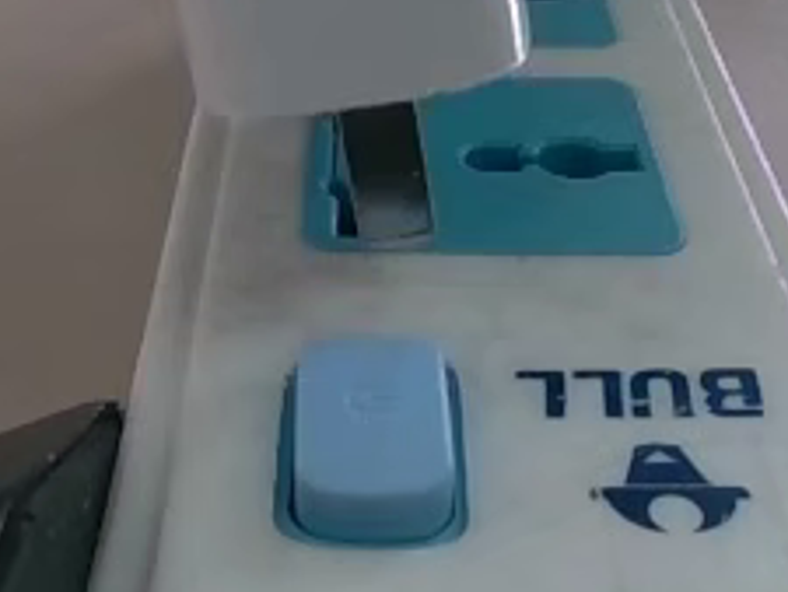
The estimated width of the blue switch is 12 mm.
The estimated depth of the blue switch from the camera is 93 mm.
